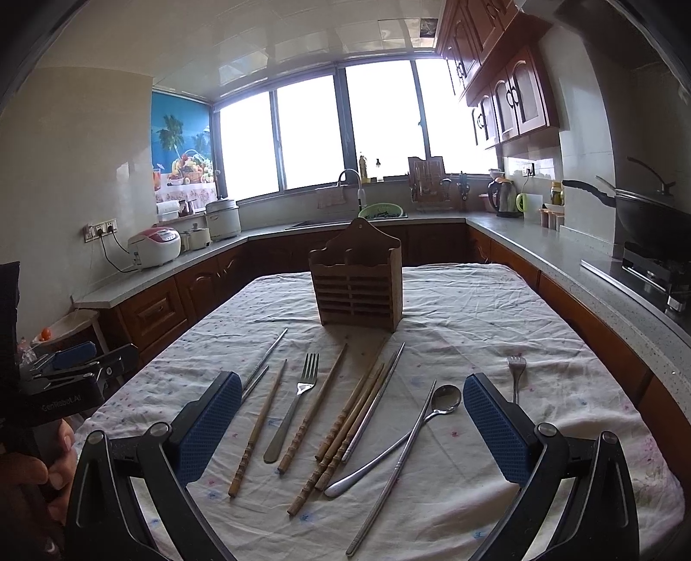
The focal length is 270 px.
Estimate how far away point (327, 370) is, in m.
0.361
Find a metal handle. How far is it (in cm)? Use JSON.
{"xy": [272, 452], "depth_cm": 23.1}
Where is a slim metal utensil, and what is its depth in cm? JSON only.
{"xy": [370, 518], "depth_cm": 15.7}
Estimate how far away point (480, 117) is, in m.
1.392
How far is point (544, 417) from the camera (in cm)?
21.0
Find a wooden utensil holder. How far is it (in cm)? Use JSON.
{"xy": [356, 273], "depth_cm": 42.8}
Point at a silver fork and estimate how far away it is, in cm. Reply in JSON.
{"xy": [517, 363], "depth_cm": 29.1}
